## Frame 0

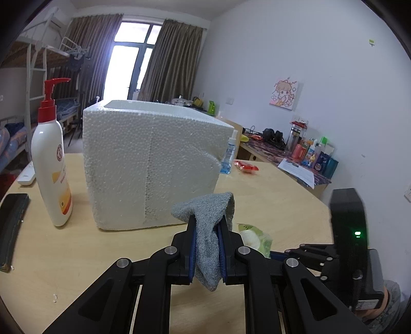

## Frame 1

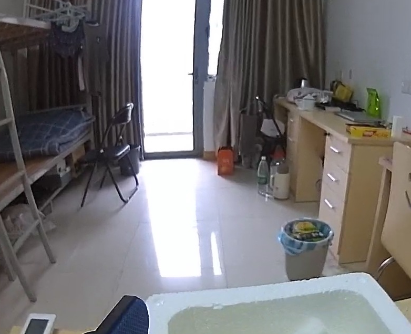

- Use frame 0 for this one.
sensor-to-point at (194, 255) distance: 8 cm
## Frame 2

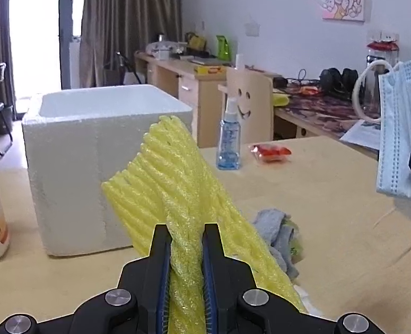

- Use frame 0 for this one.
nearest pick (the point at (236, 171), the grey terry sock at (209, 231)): The grey terry sock at (209, 231)
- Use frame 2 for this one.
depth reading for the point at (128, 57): 347 cm
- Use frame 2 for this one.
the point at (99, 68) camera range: 335 cm
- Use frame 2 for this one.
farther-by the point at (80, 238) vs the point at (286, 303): 26 cm
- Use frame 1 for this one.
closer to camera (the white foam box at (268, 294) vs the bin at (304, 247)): The white foam box
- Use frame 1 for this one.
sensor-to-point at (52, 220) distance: 237 cm
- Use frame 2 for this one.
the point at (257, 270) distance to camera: 11 cm
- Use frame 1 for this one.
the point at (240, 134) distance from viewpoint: 325 cm
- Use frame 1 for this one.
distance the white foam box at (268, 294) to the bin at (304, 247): 133 cm
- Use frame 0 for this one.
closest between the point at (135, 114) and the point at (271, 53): The point at (135, 114)
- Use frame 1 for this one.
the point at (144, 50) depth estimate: 344 cm
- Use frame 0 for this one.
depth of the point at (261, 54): 139 cm
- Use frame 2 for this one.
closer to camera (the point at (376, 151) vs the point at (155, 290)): The point at (155, 290)
